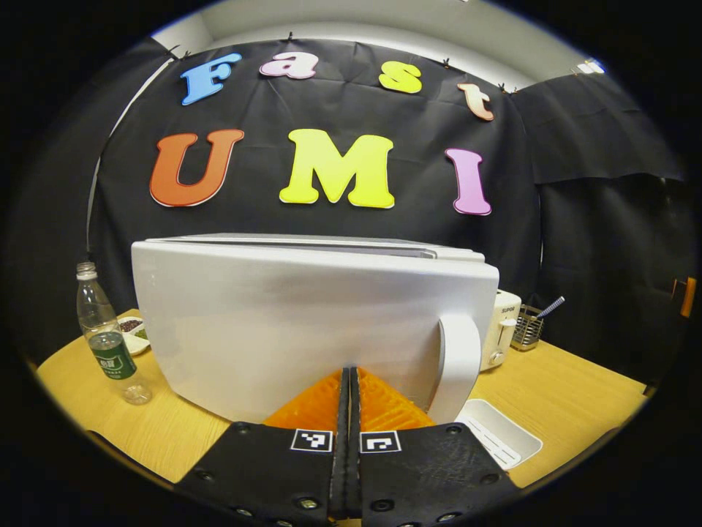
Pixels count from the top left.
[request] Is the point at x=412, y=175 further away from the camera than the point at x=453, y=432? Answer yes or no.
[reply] Yes
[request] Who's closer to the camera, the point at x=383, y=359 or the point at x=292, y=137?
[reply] point at x=383, y=359
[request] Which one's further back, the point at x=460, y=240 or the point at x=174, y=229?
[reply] point at x=460, y=240
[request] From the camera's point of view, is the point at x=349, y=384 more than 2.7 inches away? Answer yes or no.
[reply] Yes
